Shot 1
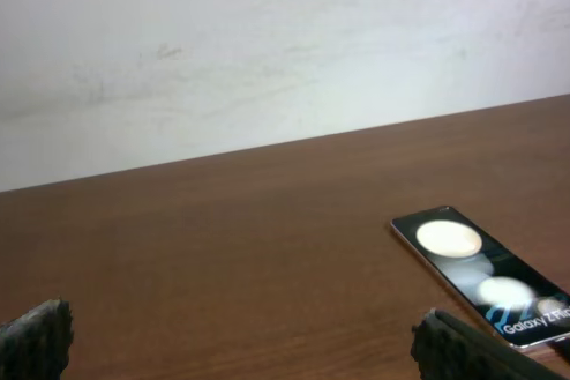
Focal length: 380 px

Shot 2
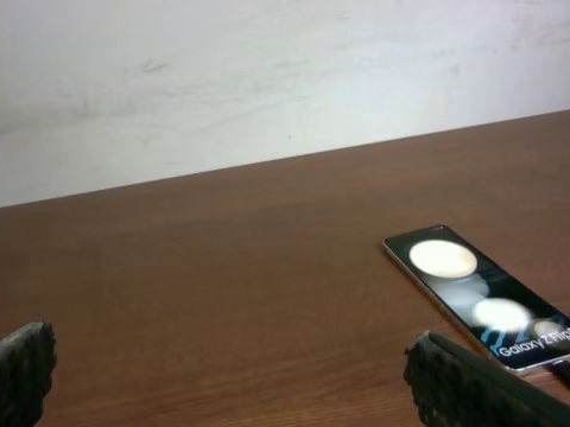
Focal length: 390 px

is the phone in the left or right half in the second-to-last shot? Right.
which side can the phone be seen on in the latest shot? Right.
